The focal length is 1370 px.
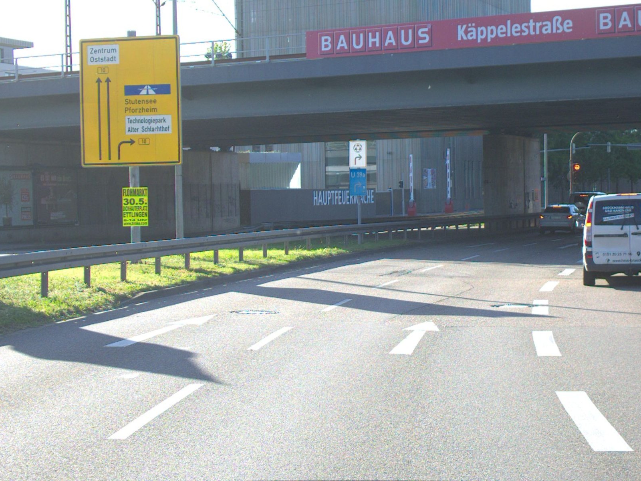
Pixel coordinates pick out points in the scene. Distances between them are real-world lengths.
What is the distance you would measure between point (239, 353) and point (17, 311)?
5.63 meters

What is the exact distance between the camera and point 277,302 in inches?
958

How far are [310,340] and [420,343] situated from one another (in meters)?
1.38

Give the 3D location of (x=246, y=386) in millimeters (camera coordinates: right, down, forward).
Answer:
(-677, 1339, 12671)

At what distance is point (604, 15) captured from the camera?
44635 mm

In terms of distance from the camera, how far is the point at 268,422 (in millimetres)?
10572

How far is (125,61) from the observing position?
3239 cm

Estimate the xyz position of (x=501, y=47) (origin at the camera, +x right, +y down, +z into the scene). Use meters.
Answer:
(6.14, -6.50, 46.52)

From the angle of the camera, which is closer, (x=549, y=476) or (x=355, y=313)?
(x=549, y=476)

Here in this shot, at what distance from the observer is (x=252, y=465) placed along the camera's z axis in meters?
8.69

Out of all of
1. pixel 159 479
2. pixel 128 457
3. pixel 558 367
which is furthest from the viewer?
pixel 558 367

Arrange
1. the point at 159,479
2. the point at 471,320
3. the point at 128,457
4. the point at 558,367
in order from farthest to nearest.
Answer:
the point at 471,320 → the point at 558,367 → the point at 128,457 → the point at 159,479

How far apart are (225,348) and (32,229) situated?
48796 mm

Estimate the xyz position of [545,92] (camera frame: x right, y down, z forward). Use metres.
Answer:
(7.89, -5.15, 47.94)

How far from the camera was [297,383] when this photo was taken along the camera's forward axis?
13.0 meters

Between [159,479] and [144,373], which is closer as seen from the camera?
[159,479]

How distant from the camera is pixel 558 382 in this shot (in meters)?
13.3

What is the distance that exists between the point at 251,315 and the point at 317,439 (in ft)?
37.8

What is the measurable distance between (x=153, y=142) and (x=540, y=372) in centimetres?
1955

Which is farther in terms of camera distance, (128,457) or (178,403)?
(178,403)

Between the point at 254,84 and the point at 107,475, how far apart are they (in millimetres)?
43866

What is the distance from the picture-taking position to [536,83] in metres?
48.1

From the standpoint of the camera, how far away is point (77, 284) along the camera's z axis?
24.8 metres
